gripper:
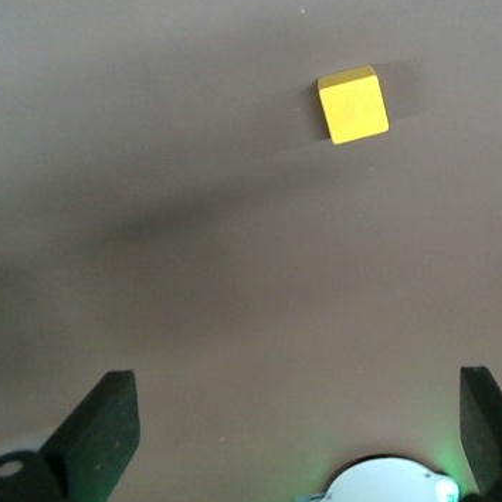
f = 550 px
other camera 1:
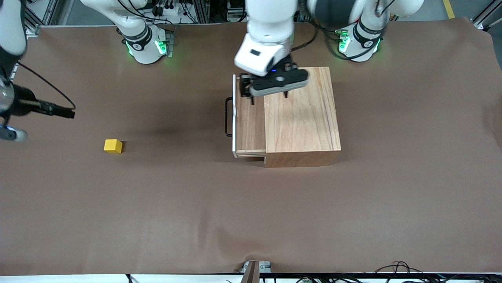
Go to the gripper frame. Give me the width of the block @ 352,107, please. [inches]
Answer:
2.0 inches
